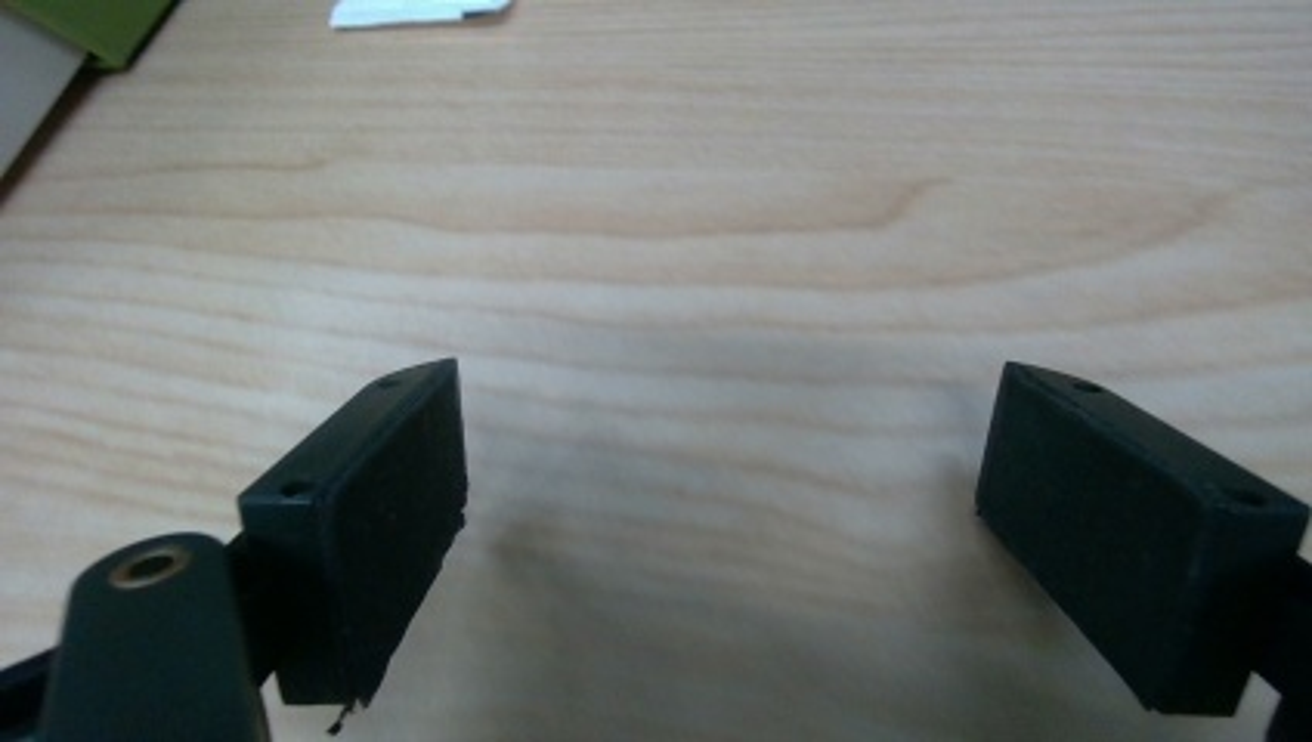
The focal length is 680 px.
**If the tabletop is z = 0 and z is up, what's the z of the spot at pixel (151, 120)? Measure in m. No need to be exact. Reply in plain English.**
Its height is 0.00 meters.

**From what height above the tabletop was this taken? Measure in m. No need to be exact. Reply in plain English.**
It's 0.10 meters up.

